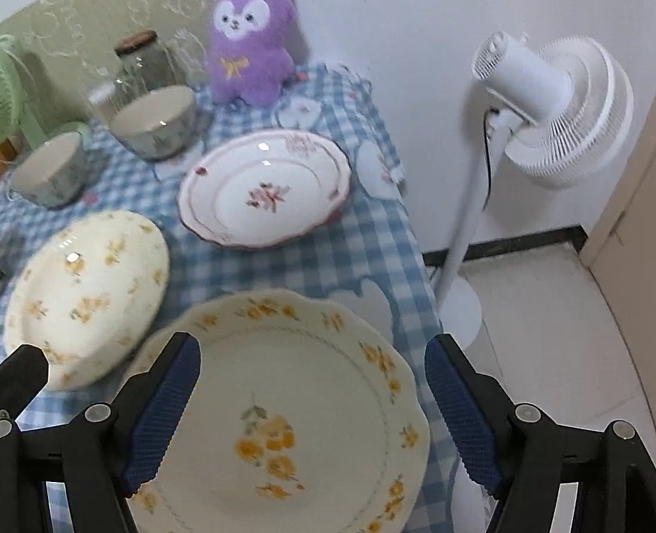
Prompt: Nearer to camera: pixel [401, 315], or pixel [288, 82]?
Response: pixel [401, 315]

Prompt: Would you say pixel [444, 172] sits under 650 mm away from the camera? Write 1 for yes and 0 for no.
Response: 0

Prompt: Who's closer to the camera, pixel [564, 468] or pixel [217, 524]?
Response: pixel [564, 468]

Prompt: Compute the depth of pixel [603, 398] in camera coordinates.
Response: 844 mm

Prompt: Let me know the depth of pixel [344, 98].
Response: 494 mm

